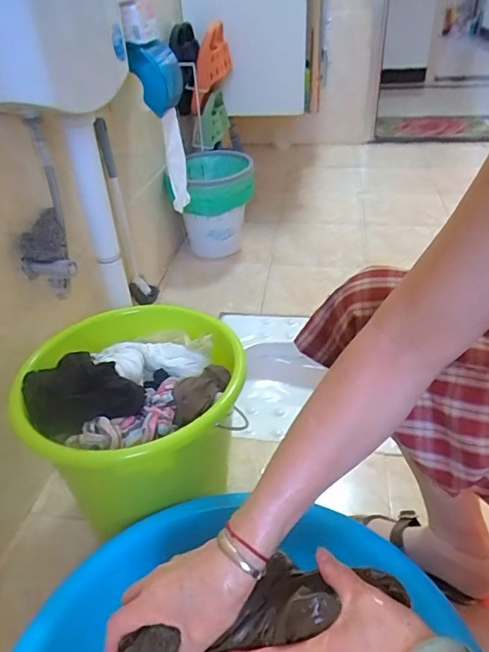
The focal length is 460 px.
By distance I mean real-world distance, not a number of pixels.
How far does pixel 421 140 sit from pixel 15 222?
7.264 feet

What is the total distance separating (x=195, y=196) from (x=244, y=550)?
3.477ft

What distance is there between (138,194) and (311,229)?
632mm

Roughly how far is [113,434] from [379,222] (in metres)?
1.365

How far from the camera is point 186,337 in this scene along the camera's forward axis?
77.6 cm

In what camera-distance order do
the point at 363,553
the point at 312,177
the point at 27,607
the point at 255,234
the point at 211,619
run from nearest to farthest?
the point at 211,619, the point at 363,553, the point at 27,607, the point at 255,234, the point at 312,177

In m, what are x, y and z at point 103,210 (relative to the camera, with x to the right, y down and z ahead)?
(-0.333, -0.273, 1.099)

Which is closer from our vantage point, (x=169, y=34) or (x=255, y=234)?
(x=169, y=34)

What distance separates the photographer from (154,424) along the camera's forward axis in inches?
23.17

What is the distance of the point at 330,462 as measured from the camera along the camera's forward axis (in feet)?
1.238

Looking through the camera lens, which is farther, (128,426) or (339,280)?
(339,280)

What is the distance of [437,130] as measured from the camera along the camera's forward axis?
2385 mm

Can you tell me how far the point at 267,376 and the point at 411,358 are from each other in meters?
0.820

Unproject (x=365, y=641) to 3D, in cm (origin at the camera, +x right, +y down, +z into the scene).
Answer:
(8.2, 21.4, 31.6)

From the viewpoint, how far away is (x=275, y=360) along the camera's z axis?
3.882 feet

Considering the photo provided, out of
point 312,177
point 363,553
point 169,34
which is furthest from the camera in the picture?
point 312,177

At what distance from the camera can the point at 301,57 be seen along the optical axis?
1.952m

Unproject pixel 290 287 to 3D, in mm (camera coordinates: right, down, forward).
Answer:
(136, -113, 1364)

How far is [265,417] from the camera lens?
3.199 feet

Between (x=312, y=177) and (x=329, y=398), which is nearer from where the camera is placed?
(x=329, y=398)

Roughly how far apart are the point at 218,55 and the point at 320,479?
1.443 meters

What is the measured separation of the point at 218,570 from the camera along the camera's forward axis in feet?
1.194

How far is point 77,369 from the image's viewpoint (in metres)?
0.623
